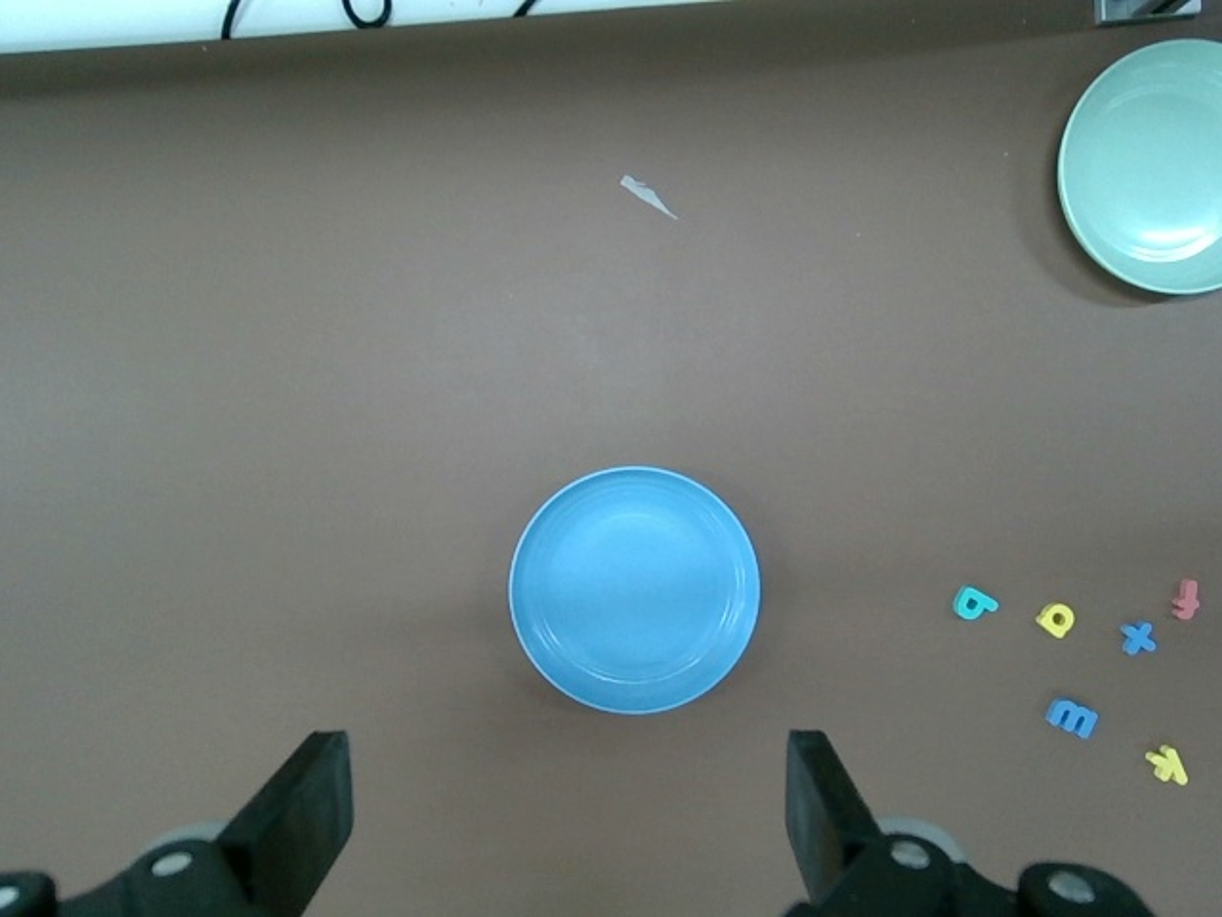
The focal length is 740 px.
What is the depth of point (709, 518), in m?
0.596
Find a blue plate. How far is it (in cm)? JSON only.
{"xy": [634, 577], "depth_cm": 60.3}
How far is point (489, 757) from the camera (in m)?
0.611
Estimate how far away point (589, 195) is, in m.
0.597
